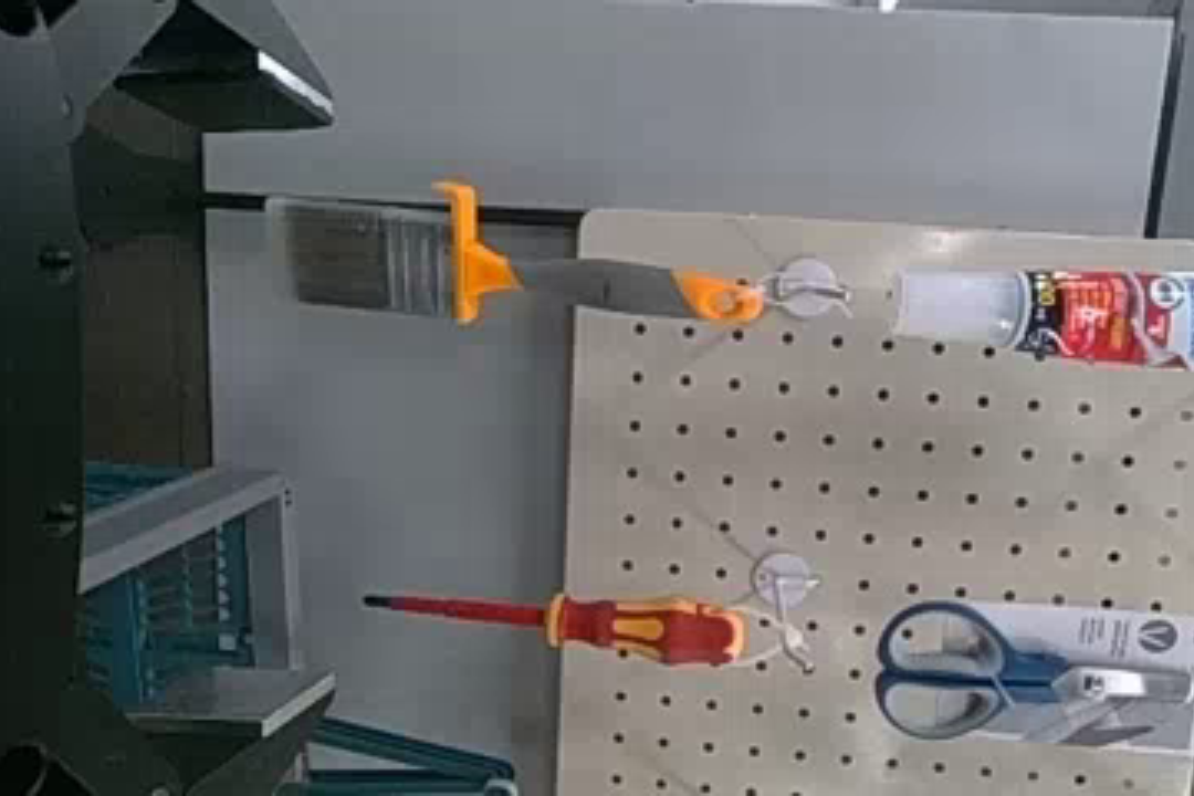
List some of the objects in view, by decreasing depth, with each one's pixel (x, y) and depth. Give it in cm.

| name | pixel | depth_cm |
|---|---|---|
| white hook | [804, 286] | 40.0 |
| red yellow screwdriver | [671, 631] | 35.4 |
| teal plastic crate | [180, 611] | 34.6 |

